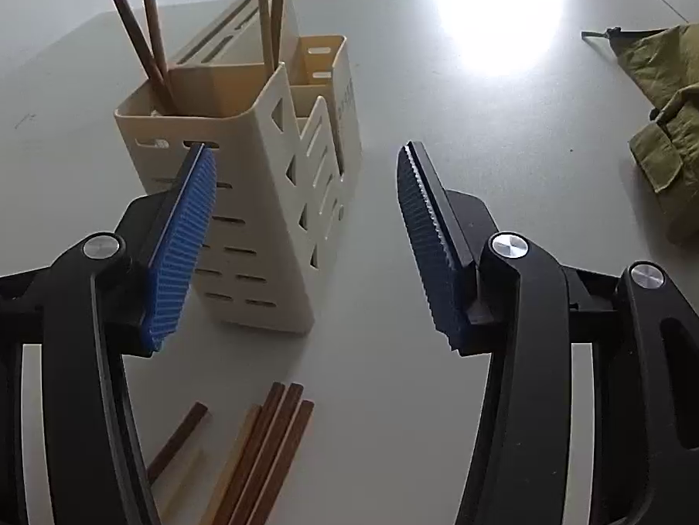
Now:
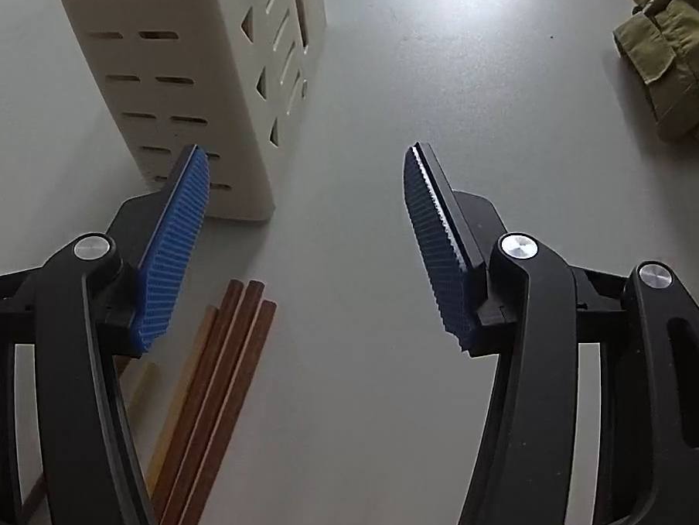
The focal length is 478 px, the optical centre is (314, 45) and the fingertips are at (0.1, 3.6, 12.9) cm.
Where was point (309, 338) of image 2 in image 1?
[342, 432]
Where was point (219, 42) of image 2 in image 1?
[267, 191]
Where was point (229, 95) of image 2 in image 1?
[275, 232]
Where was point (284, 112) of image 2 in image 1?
[323, 238]
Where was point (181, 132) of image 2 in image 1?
[232, 260]
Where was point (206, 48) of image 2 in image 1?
[256, 196]
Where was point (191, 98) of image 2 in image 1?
[242, 234]
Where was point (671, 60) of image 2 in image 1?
[679, 168]
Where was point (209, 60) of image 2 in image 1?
[258, 205]
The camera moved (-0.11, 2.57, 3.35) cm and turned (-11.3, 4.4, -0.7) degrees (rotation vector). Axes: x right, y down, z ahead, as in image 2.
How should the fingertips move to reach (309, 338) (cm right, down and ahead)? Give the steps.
Same point in image 1: (342, 432)
Lens distortion: too large to triangulate
Depth by eye: about 19.3 cm
Right of the camera: about -0.2 cm
Down from the camera: about 13.7 cm
Offset = (right, down, depth) - fingertips = (-0.2, 13.7, 19.3) - (0.1, 3.6, 12.9) = (-0.3, 10.1, 6.4) cm
Between the fingers? no
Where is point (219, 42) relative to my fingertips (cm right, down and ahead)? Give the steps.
Same point in image 1: (267, 191)
Lens distortion: too large to triangulate
Depth by eye: about 18.6 cm
Right of the camera = (x - centre x) * depth / focal length = (219 - 314) * 18.6 / 478 = -3.7 cm
Down from the camera = (y - centre y) * depth / focal length = (42 - 45) * 18.6 / 478 = -0.1 cm
Offset = (right, down, depth) - fingertips = (-3.7, -0.1, 18.6) - (0.1, 3.6, 12.9) = (-3.8, -3.7, 5.7) cm
Between the fingers? no
